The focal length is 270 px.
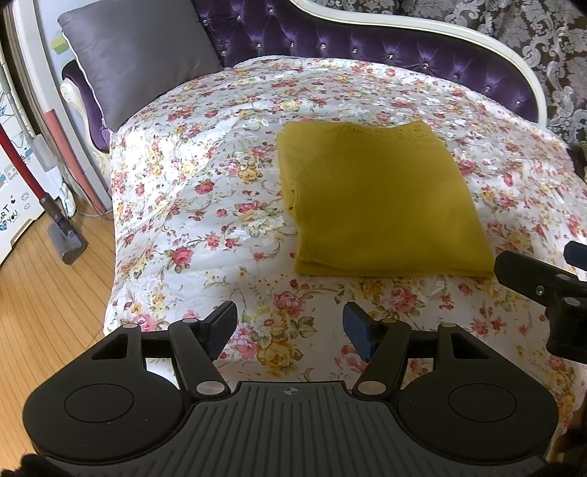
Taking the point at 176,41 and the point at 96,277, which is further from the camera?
the point at 96,277

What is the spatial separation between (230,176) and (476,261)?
11.25 inches

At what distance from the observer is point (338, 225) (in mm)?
225

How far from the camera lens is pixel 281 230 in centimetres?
25.5

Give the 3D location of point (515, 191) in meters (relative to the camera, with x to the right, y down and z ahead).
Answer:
(0.318, -0.075, 0.281)

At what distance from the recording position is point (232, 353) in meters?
0.18

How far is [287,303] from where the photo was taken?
206 mm

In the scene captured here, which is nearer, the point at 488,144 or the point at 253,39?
the point at 488,144

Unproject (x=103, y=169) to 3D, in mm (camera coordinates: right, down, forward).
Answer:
(-574, -230, 676)

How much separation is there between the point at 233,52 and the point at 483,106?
2.365 feet

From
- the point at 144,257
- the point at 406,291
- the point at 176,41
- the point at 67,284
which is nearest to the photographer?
the point at 406,291

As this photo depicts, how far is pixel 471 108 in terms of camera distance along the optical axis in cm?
44.7

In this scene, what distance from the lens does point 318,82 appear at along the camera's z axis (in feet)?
1.63

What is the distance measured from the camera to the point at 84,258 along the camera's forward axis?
2.336 feet

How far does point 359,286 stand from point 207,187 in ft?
0.68

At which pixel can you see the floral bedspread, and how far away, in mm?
[205, 183], 315 mm

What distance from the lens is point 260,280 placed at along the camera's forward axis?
0.22 m

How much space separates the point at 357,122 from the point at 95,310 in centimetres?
77.5
